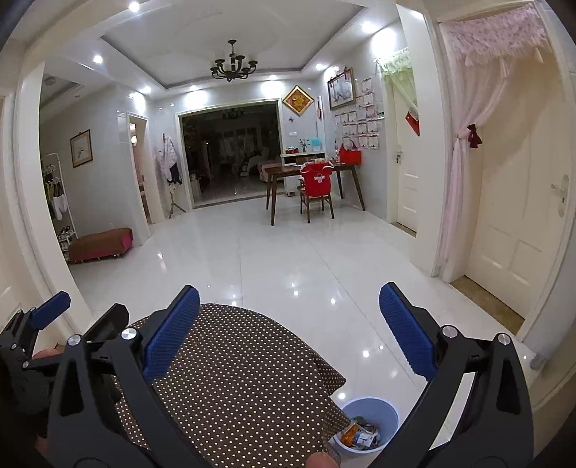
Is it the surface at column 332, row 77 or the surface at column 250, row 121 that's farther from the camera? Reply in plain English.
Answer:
Comparing how far the surface at column 332, row 77 and the surface at column 250, row 121 are from the camera, the farther is the surface at column 250, row 121.
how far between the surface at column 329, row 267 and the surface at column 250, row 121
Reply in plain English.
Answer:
distance from the surface at column 329, row 267 to the surface at column 250, row 121 is roughly 4.40m
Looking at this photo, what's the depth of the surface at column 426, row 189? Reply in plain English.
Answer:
Measured from the camera, the surface at column 426, row 189 is 1.54m away.
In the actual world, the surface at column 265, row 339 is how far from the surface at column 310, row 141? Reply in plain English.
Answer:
The surface at column 265, row 339 and the surface at column 310, row 141 are 4.58m apart.
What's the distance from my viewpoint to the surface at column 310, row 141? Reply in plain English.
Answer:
The camera is separated from the surface at column 310, row 141 by 4.45m.
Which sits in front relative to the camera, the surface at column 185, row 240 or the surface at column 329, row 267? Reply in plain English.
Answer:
Of the surface at column 185, row 240 and the surface at column 329, row 267, the lower depth value goes to the surface at column 329, row 267.
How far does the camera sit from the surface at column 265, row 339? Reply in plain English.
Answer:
By my estimate, the surface at column 265, row 339 is 0.46m from the camera.
